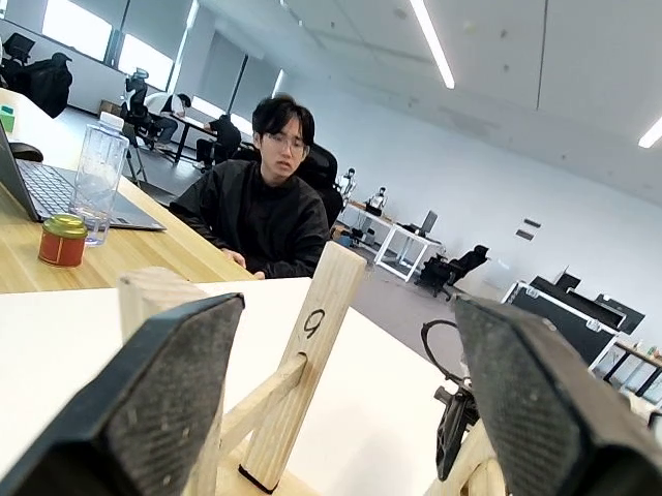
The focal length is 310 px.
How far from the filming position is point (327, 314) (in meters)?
0.225

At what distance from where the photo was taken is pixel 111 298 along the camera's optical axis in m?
0.419

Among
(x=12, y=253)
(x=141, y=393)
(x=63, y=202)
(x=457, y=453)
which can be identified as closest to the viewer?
(x=141, y=393)

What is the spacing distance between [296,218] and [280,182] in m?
0.133

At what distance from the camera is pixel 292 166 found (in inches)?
40.62

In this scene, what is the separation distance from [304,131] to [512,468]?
3.528 feet

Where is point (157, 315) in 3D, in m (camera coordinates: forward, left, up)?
(0.068, 0.040, -0.010)

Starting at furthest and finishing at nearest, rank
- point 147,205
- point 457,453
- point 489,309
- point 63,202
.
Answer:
point 147,205 → point 63,202 → point 457,453 → point 489,309

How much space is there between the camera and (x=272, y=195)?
1.092 m

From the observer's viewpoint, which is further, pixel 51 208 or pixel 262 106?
pixel 262 106

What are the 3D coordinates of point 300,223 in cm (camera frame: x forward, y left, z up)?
(111.0, 14.1, 16.9)

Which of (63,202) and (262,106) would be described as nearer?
(63,202)

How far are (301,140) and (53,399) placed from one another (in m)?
0.919

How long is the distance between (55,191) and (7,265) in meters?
0.299

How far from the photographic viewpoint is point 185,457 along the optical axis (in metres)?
0.067

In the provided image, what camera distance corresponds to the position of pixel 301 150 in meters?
1.029

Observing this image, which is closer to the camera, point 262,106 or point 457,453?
point 457,453

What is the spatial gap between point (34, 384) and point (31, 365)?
2.6cm

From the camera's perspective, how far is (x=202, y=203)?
1.077 metres

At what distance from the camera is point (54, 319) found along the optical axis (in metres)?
0.354

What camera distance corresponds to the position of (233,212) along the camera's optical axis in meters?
1.073

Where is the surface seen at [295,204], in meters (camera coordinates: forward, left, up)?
(1.099, 0.158, 0.237)
